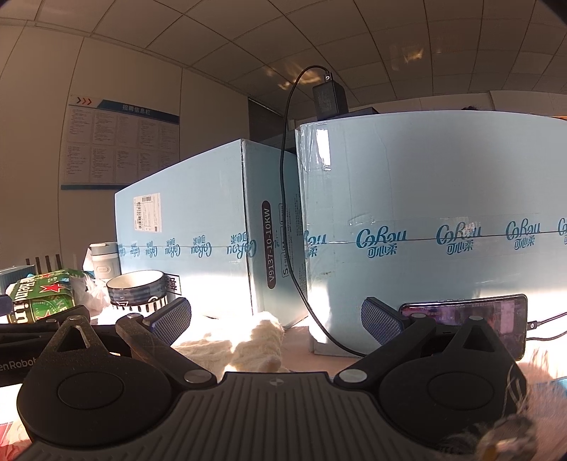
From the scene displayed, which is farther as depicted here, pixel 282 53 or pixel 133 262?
pixel 282 53

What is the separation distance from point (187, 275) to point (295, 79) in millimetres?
3224

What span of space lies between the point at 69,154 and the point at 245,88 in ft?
7.746

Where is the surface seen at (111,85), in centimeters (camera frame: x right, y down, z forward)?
(-141.6, -130.3, 169.6)

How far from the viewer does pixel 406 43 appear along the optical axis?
6.367 feet

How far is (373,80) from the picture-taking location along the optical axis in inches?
112.39

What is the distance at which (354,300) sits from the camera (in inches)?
10.86

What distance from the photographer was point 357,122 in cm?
26.1

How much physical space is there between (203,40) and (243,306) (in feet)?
8.524

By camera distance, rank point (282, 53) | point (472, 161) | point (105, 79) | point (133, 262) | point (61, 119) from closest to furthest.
1. point (472, 161)
2. point (133, 262)
3. point (61, 119)
4. point (105, 79)
5. point (282, 53)

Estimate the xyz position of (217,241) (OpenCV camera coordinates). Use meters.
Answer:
(-0.078, 0.008, 0.362)

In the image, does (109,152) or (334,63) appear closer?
(109,152)

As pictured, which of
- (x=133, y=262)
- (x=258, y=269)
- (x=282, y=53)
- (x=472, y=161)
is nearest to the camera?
(x=472, y=161)

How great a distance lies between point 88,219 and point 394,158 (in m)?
2.063

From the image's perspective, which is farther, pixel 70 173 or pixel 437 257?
pixel 70 173

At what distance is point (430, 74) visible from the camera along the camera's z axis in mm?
2476

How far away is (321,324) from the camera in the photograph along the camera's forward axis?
29.4 cm

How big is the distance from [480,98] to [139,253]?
4479 mm

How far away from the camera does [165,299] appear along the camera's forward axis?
44.5cm

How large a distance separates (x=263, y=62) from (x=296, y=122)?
1.812m

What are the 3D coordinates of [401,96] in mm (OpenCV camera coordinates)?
(1904, -2085, 3237)

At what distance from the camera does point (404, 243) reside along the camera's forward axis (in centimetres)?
25.0

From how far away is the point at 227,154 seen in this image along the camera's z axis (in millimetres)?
336
